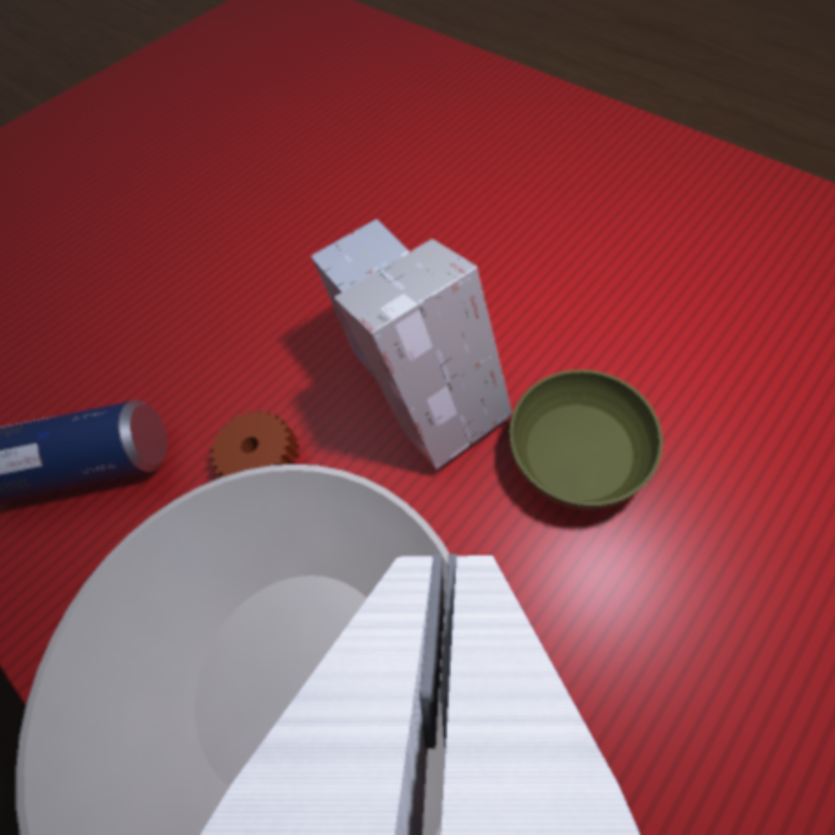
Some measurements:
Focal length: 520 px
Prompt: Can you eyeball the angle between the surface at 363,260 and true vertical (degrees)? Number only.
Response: 90

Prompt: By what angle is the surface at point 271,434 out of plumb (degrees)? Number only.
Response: 90

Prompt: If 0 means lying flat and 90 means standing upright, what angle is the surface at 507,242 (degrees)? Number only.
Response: 0

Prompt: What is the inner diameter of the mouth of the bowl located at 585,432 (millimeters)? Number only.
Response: 95

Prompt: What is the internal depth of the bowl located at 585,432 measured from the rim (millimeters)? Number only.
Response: 29

